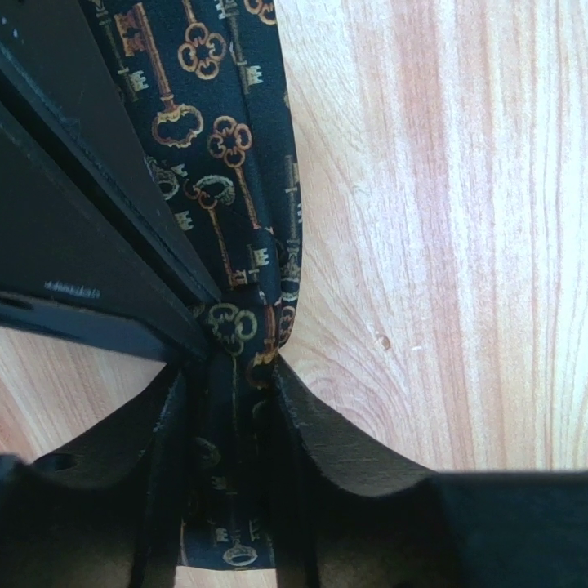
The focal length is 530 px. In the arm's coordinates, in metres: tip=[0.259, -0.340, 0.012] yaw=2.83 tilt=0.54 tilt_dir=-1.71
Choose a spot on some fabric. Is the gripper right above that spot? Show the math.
Fabric: pixel (189, 50)
Where the gripper would land: (229, 366)
Gap right in the image ≈ -0.009 m
Gap up in the image ≈ 0.080 m
Image right, in the arm's axes = (cos(yaw), sin(yaw)) = (cos(2.83), sin(2.83)) = (-0.952, 0.307)
Image up, in the arm's axes = (-sin(yaw), cos(yaw)) = (-0.307, -0.952)
Move = gap right × image right + gap up × image up = -0.009 × (-0.952, 0.307) + 0.080 × (-0.307, -0.952) = (-0.016, -0.079) m
Goal = tip + move = (0.259, -0.340) + (-0.016, -0.079) = (0.243, -0.419) m
Length of the move = √((-0.016)² + (-0.079)²) = 0.081 m
Lined up (within 0.02 m)? 0.081 ≥ 0.02, so no
